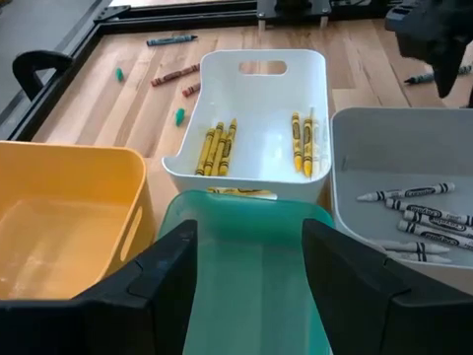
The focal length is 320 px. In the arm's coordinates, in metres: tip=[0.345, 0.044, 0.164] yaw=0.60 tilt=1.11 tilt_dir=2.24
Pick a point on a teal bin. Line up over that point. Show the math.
Teal bin: pixel (246, 287)
Spot straight below the gripper: below the picture
Gap right in the picture ≈ -0.013 m
Gap up in the picture ≈ 0.060 m
Picture right, in the arm's axes = (cos(yaw), sin(yaw)) = (cos(0.60), sin(0.60)) = (0.825, 0.565)
Picture up, in the arm's axes = (-sin(yaw), cos(yaw)) = (-0.565, 0.825)
Move = gap right × picture right + gap up × picture up = -0.013 × (0.825, 0.565) + 0.060 × (-0.565, 0.825) = (-0.045, 0.042) m
Goal = tip + move = (0.345, 0.044) + (-0.045, 0.042) = (0.300, 0.086) m
Distance to move = √((-0.045)² + 0.042²) = 0.062 m
Lined up to begin with (within 0.02 m)? 0.062 ≥ 0.02, so no
